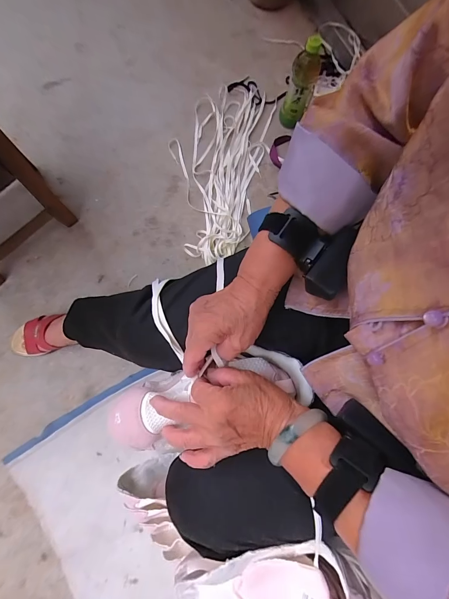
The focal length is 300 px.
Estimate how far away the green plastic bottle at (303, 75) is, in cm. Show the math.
Edges: (315, 33), (289, 129)
Physical size ≈ 26.2 cm
Size in the image = √((315 - 289)² + (129 - 33)²) = 99 px
Distance from the camera = focal length × physical size / size in the image = 300 × 26.2 / 99 = 79.4 cm
